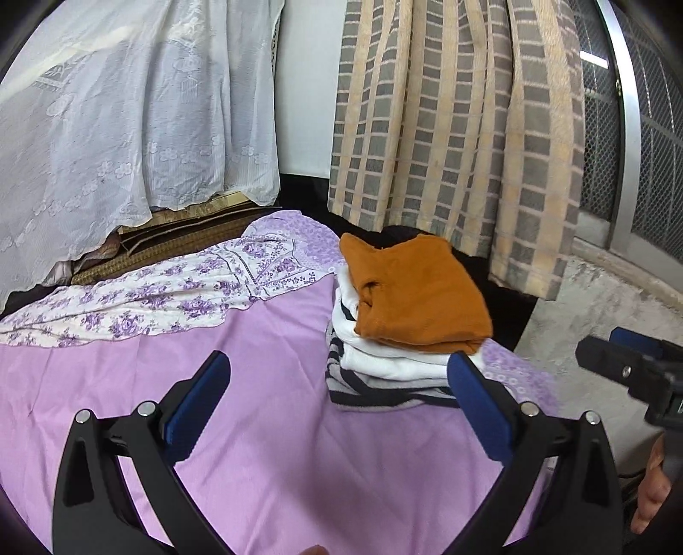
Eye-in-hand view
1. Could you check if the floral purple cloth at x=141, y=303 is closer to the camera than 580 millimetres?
Yes.
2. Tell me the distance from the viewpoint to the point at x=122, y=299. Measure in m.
0.392 metres.
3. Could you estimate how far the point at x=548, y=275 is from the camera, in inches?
12.8 inches.
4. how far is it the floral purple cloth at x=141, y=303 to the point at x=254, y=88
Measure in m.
0.747 metres.
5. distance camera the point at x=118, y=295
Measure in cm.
40.0 centimetres.
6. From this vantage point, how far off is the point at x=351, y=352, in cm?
27.9 centimetres.
